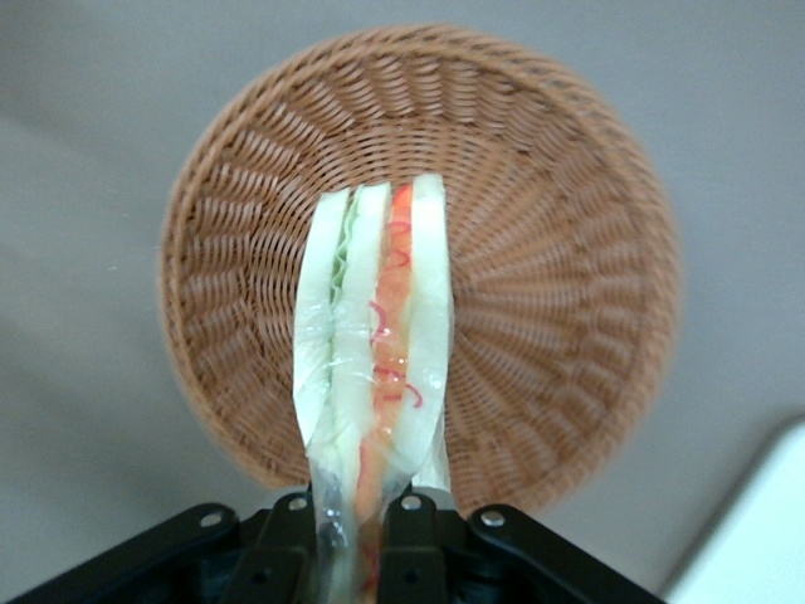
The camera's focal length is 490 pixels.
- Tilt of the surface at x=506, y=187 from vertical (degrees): 85
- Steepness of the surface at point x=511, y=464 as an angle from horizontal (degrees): 57
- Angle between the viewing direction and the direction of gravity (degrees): 12
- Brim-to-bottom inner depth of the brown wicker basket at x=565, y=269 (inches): 1.7
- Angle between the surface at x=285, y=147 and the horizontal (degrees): 61
